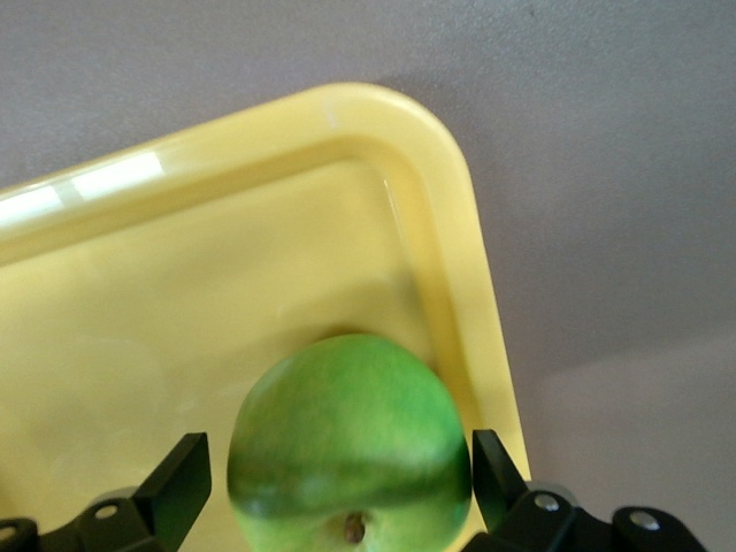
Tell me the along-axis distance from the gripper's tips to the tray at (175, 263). 0.014 metres
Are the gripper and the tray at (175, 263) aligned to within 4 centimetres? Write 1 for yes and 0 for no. 0
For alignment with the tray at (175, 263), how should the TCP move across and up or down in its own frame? left 0.064 metres / up 0.064 metres
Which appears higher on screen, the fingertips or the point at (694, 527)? the fingertips
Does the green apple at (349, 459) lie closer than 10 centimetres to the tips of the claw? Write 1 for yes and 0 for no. 1
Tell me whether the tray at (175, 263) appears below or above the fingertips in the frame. above
